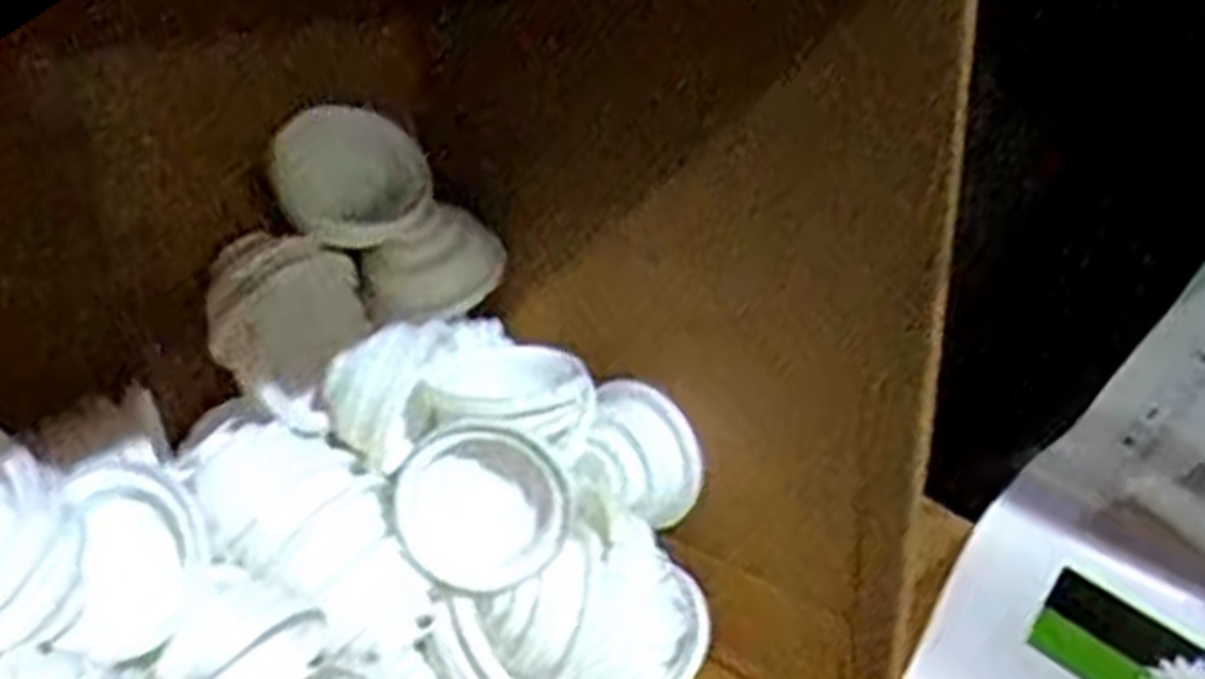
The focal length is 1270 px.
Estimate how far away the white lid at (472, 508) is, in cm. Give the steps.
Edge pixels: (392, 508), (575, 508)
Real size ≈ 8.7 cm
Size in the image = 575 - 392 = 183 px
Depth = focal length · real size / size in the image = 1270 · 8.7 / 183 = 60.4 cm
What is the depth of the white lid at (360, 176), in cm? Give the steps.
Edge pixels: (268, 176), (432, 176)
Real size ≈ 8.4 cm
Size in the image = 432 - 268 = 164 px
Depth = focal length · real size / size in the image = 1270 · 8.4 / 164 = 65.0 cm
